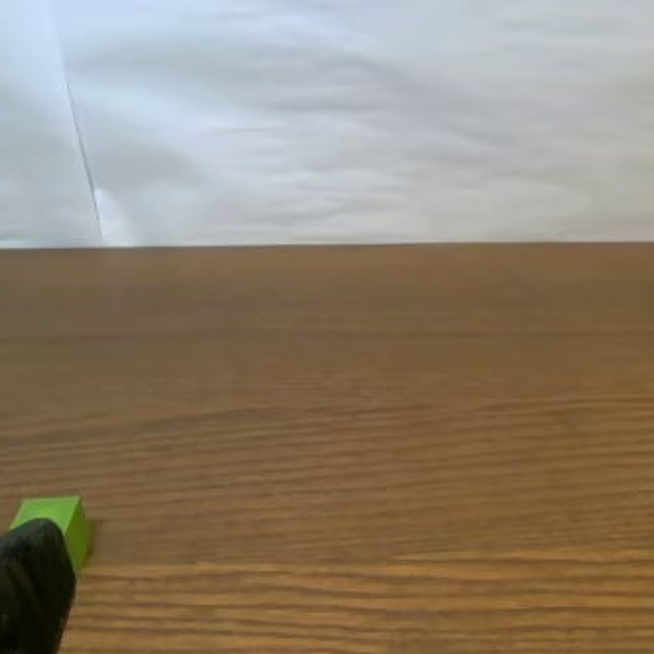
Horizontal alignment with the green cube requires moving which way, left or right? left
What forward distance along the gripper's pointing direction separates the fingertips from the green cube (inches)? about 5 inches
